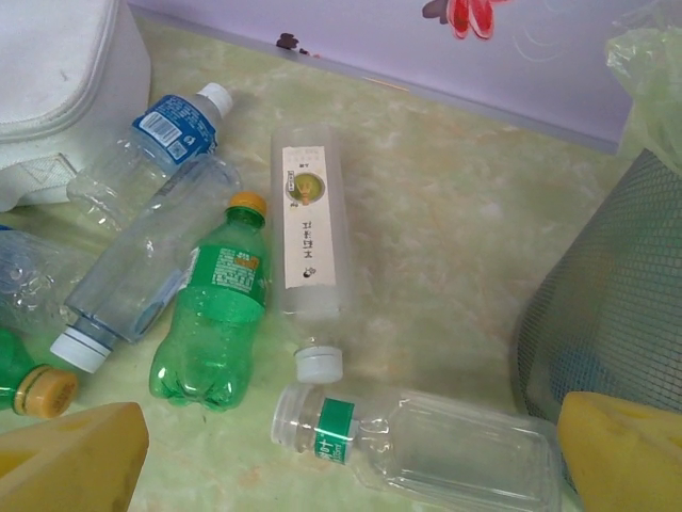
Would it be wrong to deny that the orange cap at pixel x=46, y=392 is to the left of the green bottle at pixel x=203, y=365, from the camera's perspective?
Yes.
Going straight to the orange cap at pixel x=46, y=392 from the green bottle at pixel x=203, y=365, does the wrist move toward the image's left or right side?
Left.
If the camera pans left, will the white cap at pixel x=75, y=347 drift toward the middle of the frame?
Yes.
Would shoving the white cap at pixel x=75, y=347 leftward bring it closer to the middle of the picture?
No.
